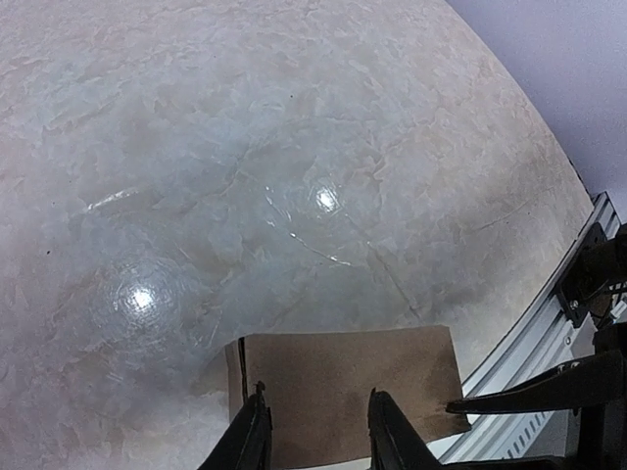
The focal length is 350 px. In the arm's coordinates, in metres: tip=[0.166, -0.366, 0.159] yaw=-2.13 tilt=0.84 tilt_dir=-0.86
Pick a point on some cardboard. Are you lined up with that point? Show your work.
Cardboard: at (318, 377)
Spot straight below the gripper: (287, 392)
Error right in the image: about 0.014 m
Error up in the image: about 0.005 m
Image right, in the arm's axes = (cos(yaw), sin(yaw)) = (cos(-2.13), sin(-2.13)) = (-0.531, -0.848)
Image up, in the arm's axes = (-sin(yaw), cos(yaw)) = (0.848, -0.531)
Move = error right * image right + error up * image up = 0.014 * (-0.531, -0.848) + 0.005 * (0.848, -0.531) = (-0.003, -0.015) m
Goal = tip + move = (0.166, -0.366) + (-0.003, -0.015) = (0.163, -0.381) m
Distance to move = sqrt((-0.003)^2 + (-0.015)^2) = 0.015 m
Lined up (within 0.02 m)? 0.015 < 0.02, so yes
